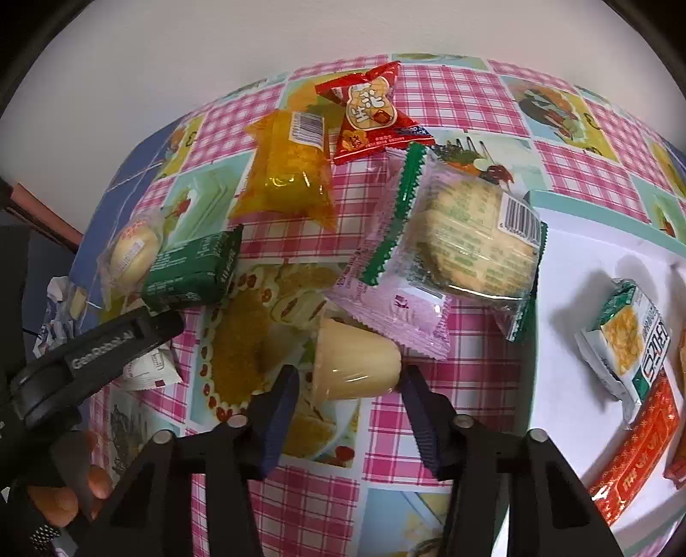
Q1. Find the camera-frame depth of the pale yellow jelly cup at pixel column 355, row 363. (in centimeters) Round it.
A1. Close to 10 cm.

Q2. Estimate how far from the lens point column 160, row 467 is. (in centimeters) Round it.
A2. Estimated at 5 cm.

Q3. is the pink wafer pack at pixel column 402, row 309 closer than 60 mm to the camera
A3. no

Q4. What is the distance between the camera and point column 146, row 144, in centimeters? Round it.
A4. Maybe 34 cm.

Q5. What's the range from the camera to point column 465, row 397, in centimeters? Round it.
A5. It's about 12 cm away.

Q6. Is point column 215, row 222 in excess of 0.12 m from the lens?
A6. yes

